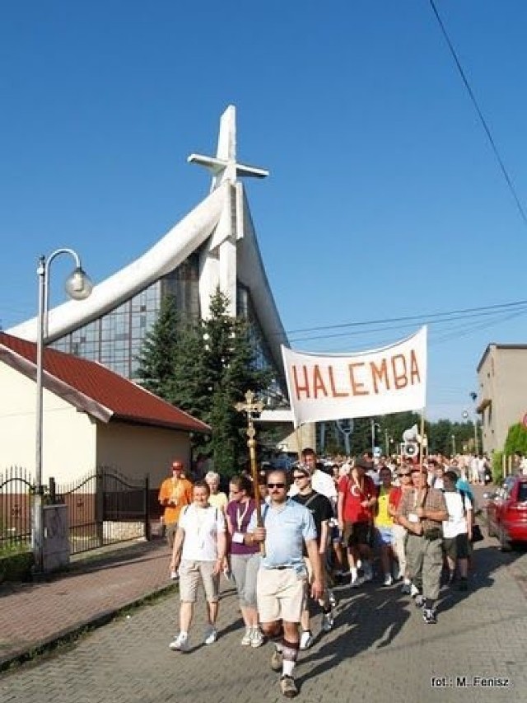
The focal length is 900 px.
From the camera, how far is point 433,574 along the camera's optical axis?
9.34 m

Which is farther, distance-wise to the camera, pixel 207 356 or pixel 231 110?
pixel 231 110

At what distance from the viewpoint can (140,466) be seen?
2300cm

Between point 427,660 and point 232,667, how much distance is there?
160cm

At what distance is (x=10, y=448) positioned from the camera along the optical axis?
20.7 m

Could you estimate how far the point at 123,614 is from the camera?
10.0 m

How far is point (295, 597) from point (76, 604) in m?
4.54

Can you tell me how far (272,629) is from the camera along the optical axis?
676 cm

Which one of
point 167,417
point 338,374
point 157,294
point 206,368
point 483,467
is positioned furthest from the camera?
point 157,294

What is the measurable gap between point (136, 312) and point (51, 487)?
47.6m

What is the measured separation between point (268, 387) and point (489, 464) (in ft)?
56.7

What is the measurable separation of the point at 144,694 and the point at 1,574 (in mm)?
5927

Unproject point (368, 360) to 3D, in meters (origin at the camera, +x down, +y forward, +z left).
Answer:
(0.12, 11.93, -1.39)

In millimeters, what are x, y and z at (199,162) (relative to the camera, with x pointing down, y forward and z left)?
(-14643, 69812, 4956)

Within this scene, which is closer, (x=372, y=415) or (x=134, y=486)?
(x=372, y=415)

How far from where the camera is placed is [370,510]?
1206 cm

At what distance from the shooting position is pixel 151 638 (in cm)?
862

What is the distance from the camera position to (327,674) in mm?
6949

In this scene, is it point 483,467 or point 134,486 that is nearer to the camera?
point 134,486

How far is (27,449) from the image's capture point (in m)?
20.5

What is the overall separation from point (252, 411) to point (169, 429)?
16274 mm

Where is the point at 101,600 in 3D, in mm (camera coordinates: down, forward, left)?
(2954, 10680, 1922)

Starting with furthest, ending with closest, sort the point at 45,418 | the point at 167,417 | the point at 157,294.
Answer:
the point at 157,294
the point at 167,417
the point at 45,418
